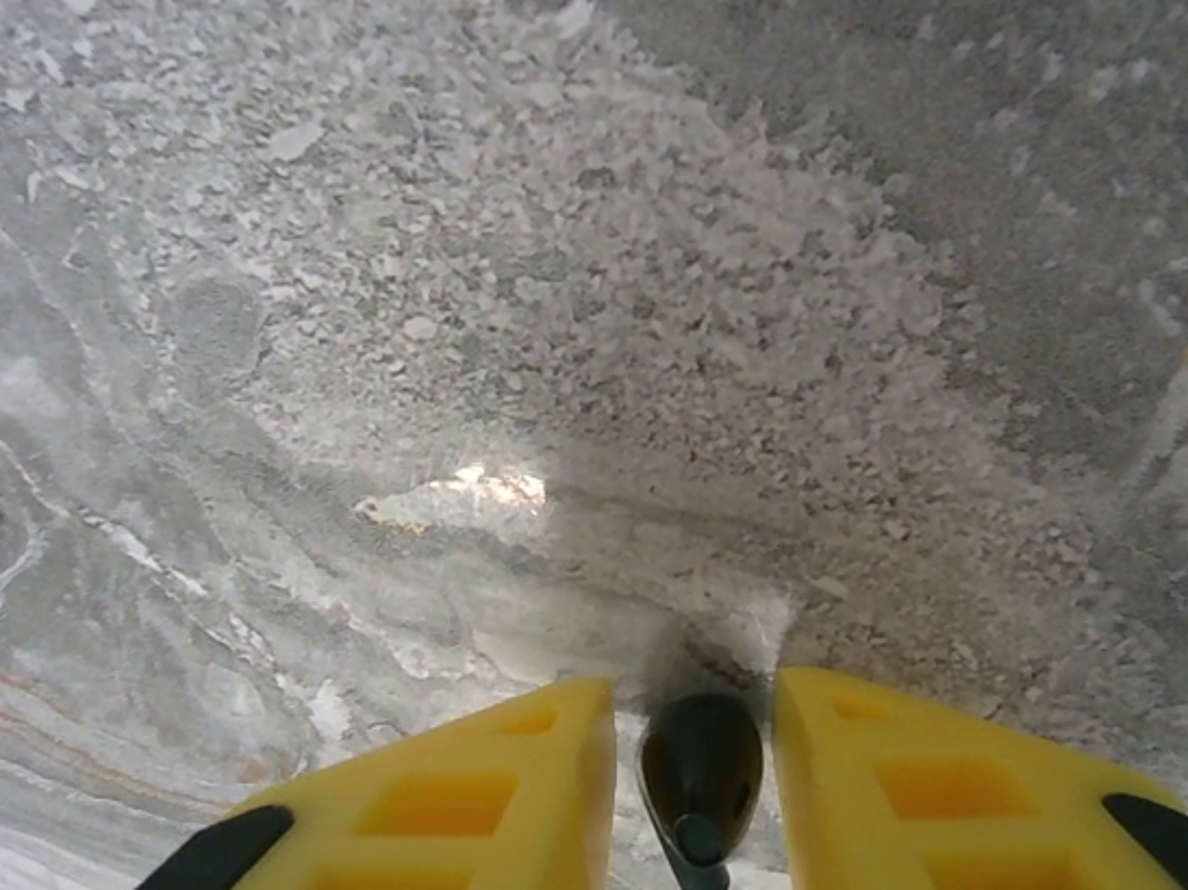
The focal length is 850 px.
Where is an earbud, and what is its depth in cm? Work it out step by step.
Location: (700, 758)
Edge pixels: (643, 799), (756, 799)
Span in pixels = 756 - 643 = 113 px
Real span: about 1.2 cm
Depth = focal length * real span / span in pixels = 850 * 1.2 / 113 = 9.0 cm
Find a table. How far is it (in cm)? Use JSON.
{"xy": [643, 302], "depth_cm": 7.8}
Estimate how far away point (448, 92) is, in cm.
7.4
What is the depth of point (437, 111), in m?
0.075
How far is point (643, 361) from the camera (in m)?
0.080
